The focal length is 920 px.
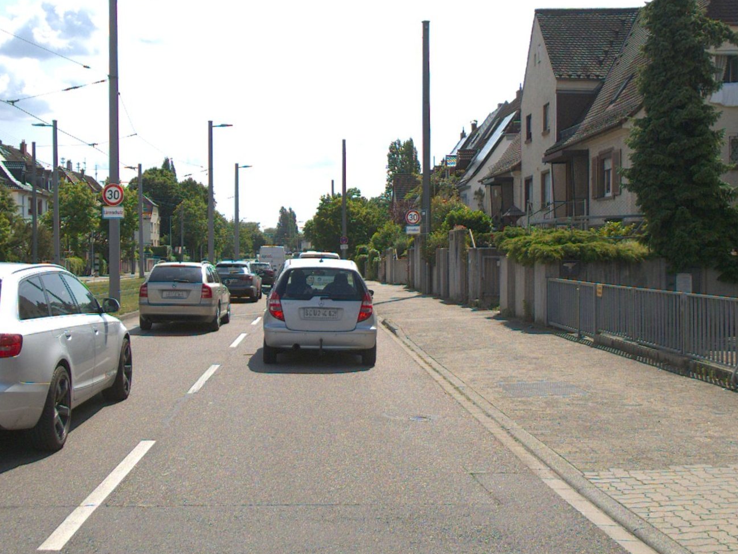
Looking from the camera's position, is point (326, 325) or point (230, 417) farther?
point (326, 325)

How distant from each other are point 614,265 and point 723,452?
13.1m

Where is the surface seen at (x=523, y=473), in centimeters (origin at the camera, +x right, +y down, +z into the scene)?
(113, 137, 685)

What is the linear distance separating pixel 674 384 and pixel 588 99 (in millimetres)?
26663

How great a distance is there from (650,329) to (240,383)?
21.1 ft

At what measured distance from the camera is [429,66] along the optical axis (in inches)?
1530

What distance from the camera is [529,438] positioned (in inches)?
325

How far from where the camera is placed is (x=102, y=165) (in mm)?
25285

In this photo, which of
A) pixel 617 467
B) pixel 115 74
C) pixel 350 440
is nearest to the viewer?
pixel 617 467

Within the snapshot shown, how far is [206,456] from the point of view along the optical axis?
727 cm

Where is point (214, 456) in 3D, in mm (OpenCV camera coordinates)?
(-1237, 1363, 7343)

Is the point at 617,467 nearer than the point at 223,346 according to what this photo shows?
Yes

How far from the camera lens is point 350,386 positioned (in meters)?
11.6

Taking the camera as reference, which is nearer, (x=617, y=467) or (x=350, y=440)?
(x=617, y=467)

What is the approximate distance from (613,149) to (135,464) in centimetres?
2471

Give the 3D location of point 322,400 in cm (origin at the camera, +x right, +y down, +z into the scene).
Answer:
(-52, 133, 1039)

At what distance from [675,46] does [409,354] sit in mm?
8967

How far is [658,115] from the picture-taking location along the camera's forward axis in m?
19.6

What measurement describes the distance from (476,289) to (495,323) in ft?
26.1

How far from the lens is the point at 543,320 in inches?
808

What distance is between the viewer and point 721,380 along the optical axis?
37.0 ft

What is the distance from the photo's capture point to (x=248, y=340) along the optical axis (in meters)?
18.0

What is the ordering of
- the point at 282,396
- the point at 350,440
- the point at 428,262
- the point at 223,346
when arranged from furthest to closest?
the point at 428,262, the point at 223,346, the point at 282,396, the point at 350,440
